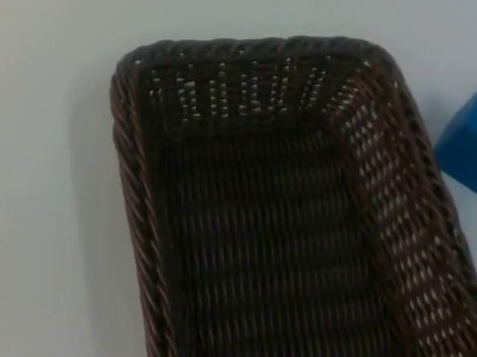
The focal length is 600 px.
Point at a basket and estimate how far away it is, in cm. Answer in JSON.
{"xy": [318, 315], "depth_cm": 38.5}
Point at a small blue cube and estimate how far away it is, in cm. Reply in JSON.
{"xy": [471, 149], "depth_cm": 41.9}
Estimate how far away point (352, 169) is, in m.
0.425
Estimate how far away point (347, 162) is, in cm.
42.9
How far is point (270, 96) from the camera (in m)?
0.413
